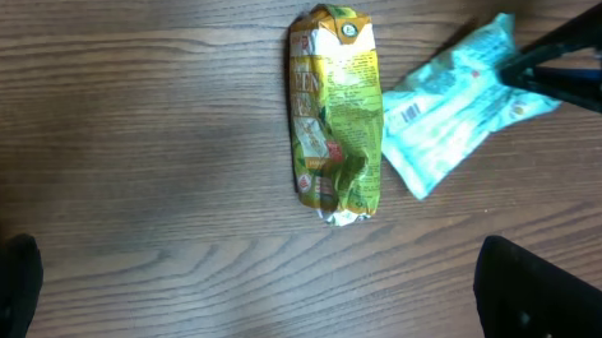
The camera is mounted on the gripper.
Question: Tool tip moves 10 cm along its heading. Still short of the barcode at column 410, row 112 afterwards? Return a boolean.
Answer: true

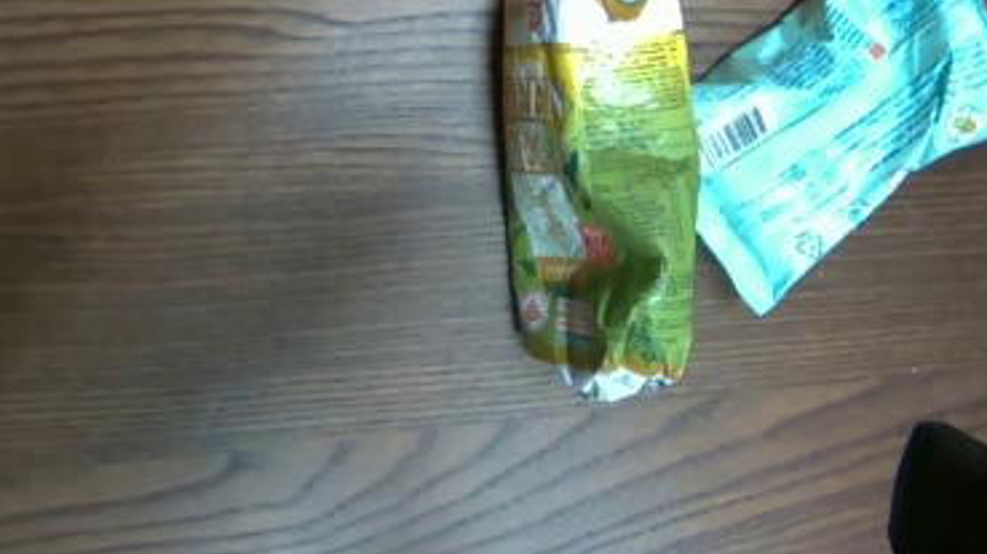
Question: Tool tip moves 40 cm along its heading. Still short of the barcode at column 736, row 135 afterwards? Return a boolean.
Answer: false

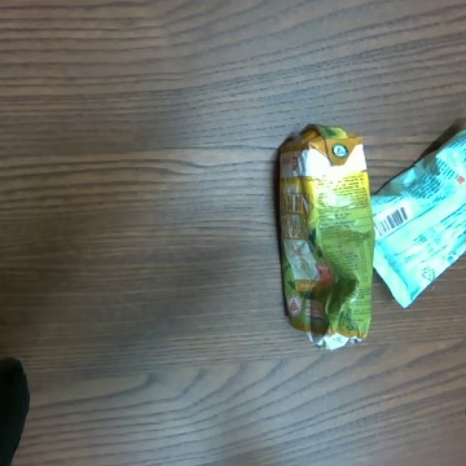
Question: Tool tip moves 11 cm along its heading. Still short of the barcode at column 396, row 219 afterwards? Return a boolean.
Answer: true

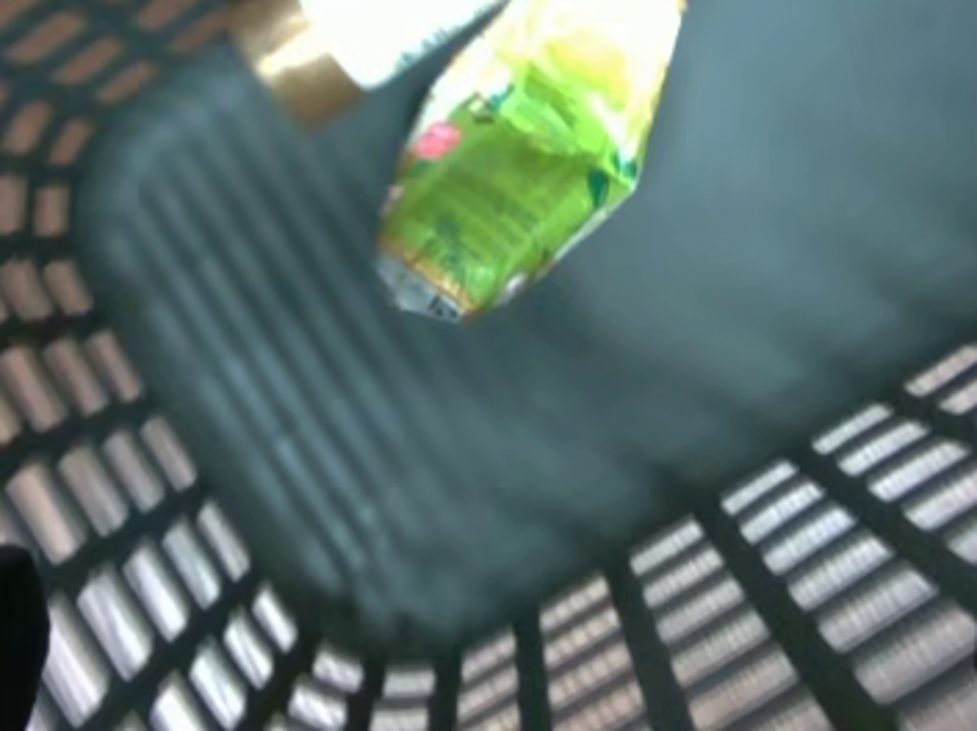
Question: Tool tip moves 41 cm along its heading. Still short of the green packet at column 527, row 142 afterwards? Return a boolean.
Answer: false

